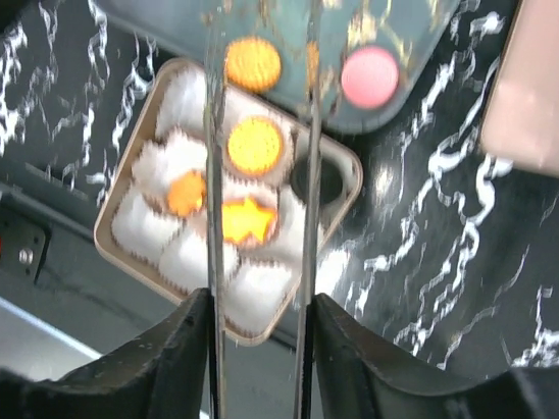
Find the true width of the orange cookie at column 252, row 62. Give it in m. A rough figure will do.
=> 0.04 m
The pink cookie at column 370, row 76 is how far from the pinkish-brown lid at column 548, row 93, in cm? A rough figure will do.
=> 14 cm
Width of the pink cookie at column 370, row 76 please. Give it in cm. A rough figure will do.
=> 5 cm
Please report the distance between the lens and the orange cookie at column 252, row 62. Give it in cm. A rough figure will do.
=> 33 cm
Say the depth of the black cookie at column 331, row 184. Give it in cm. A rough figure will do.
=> 34 cm
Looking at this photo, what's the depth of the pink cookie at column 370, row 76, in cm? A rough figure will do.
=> 32 cm
